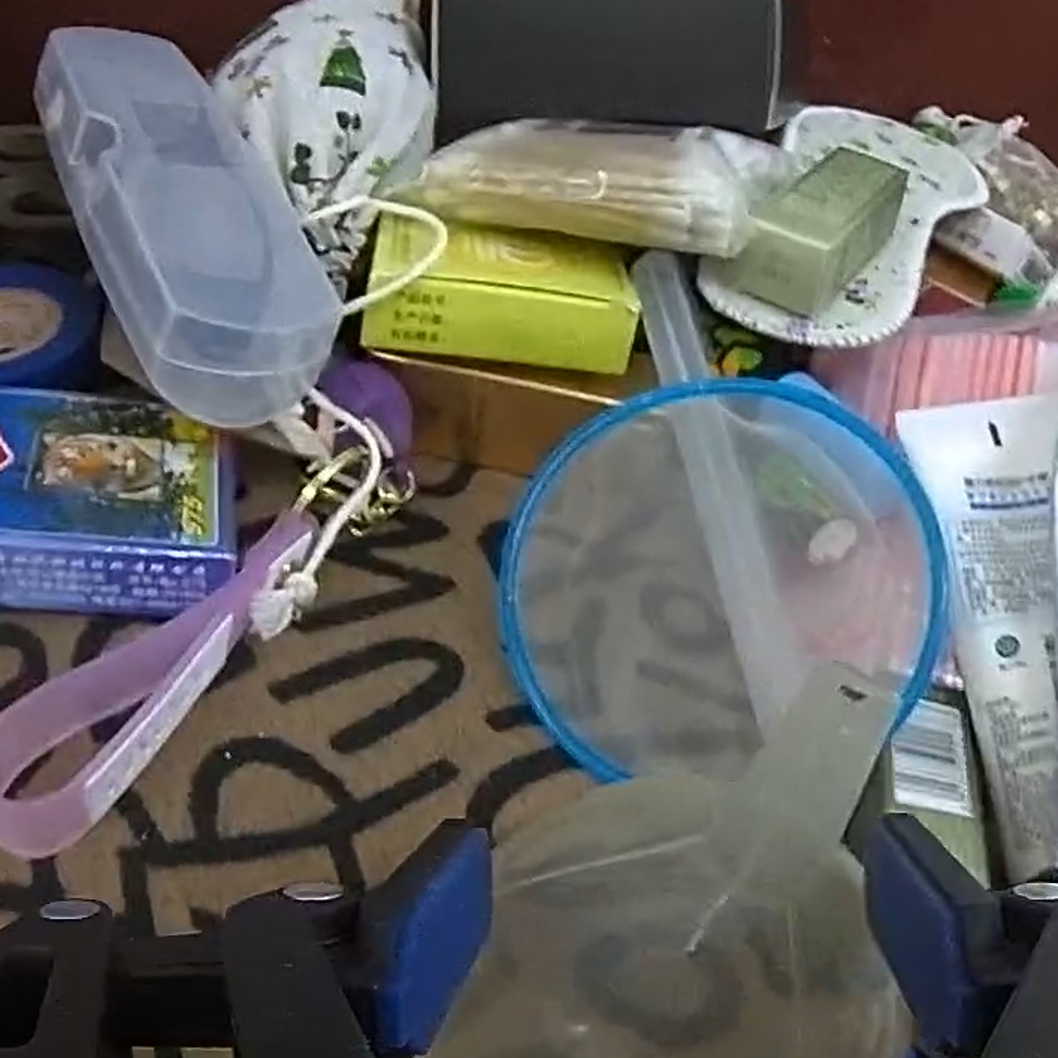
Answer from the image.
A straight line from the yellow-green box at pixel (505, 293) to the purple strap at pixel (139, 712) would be 13.0cm long.
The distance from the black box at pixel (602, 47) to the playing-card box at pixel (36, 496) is 19.1cm.
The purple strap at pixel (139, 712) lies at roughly 18.6cm from the camera.
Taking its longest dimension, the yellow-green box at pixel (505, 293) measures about 5.6cm.
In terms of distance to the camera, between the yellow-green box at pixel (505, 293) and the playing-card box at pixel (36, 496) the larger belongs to the yellow-green box.
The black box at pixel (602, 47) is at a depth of 28.7cm.
